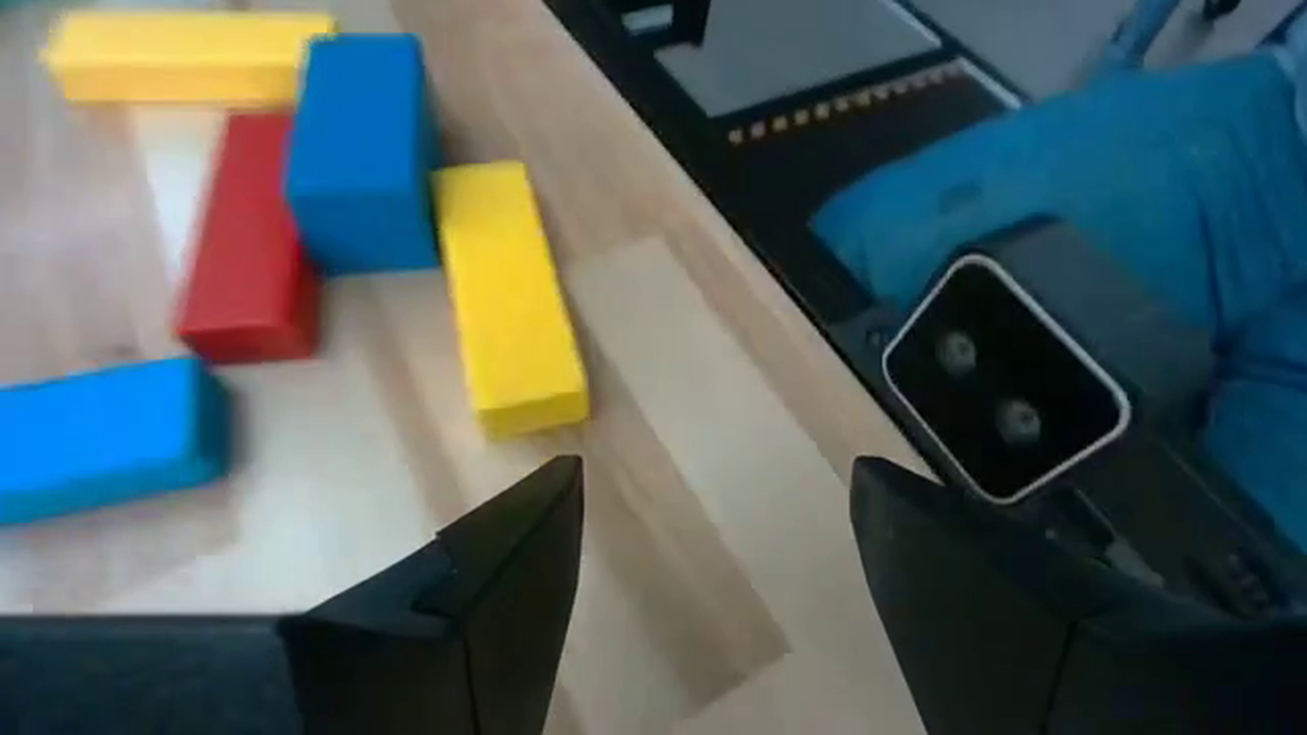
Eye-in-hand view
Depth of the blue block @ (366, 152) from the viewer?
Roughly 15.7 cm from the viewpoint.
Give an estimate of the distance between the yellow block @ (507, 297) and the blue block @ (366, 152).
Just about 4.9 cm.
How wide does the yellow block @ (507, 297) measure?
It measures about 2.5 cm.
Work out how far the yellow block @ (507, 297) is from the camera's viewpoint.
I'd estimate 15.4 cm.
